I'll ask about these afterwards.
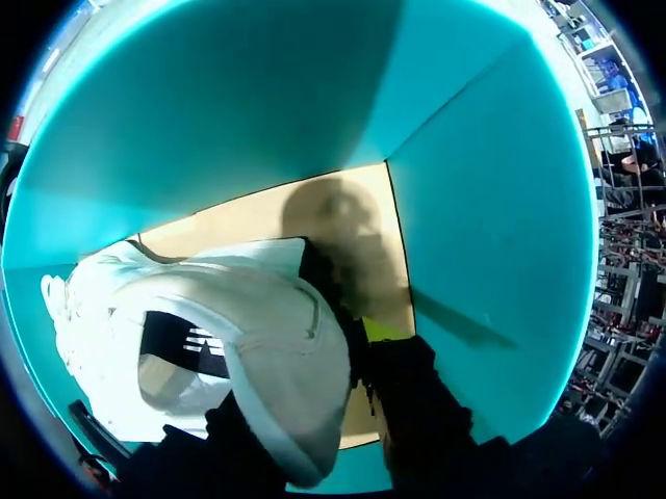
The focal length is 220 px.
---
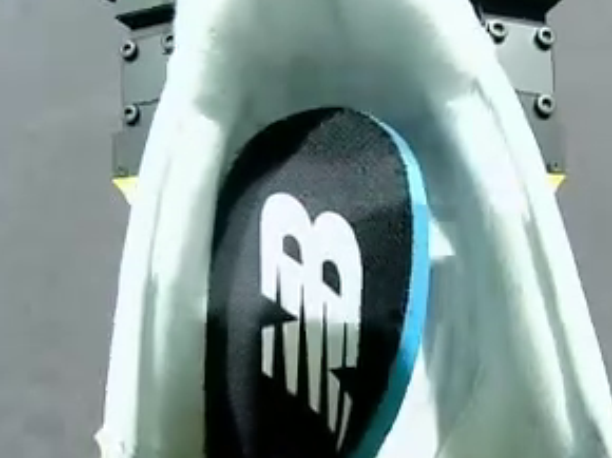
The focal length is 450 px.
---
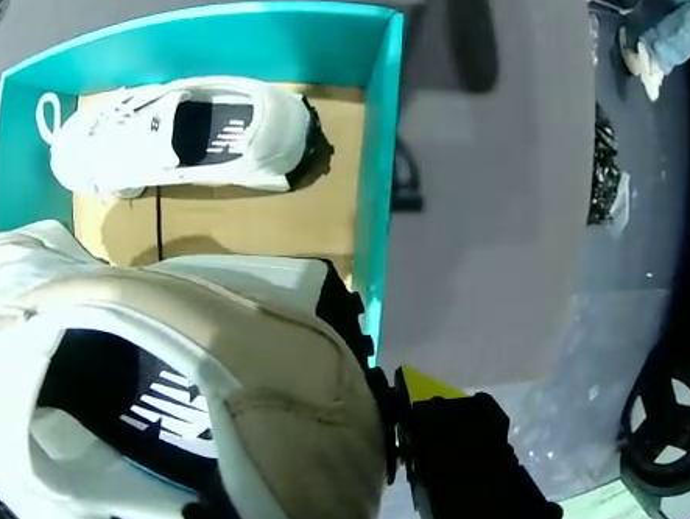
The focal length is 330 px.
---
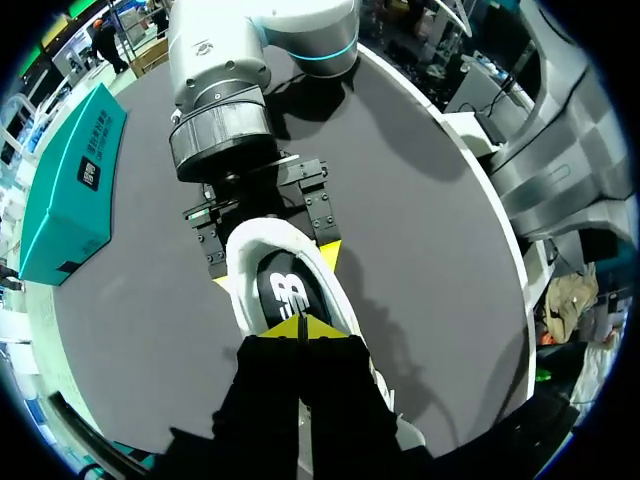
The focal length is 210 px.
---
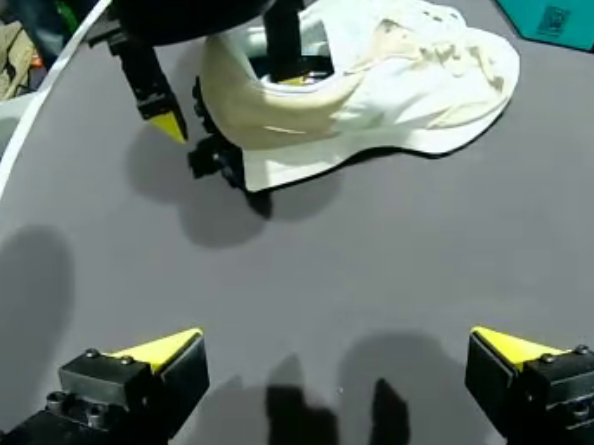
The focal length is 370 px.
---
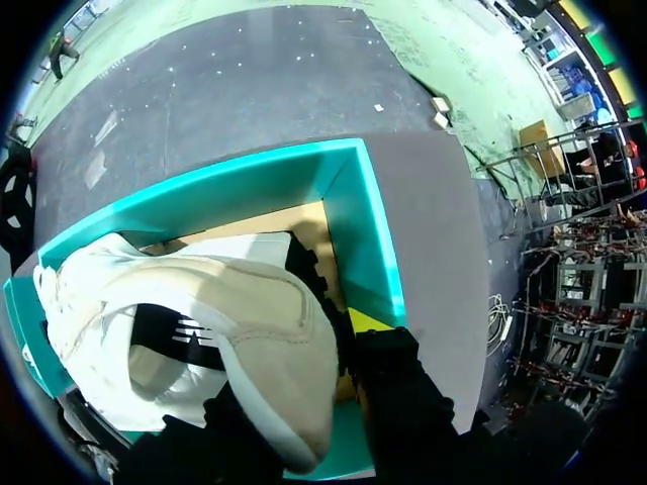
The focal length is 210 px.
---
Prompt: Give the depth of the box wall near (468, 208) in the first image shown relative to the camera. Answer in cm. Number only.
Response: 8.0

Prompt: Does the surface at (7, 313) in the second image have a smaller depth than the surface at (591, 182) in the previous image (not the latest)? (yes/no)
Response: Yes.

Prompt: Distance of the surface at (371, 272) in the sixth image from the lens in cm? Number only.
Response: 14.8

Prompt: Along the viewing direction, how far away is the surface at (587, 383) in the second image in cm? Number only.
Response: 5.4

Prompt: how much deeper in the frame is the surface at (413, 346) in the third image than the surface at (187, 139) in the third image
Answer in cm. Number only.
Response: 11.4

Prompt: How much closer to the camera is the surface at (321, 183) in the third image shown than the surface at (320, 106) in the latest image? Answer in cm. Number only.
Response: 78.5

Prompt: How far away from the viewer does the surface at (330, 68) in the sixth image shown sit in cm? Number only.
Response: 113.4

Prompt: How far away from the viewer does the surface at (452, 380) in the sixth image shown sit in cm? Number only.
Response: 28.7

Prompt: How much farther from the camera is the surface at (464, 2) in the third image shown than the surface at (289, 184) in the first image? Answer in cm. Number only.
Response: 11.7

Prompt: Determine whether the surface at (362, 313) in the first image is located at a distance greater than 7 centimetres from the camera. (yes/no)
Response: Yes.

